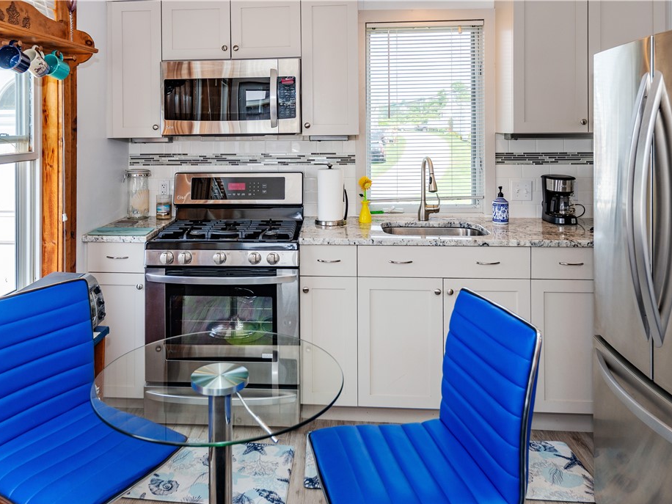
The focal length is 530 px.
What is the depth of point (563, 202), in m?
2.871
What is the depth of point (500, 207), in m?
2.891
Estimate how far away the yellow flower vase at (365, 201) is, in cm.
300.9
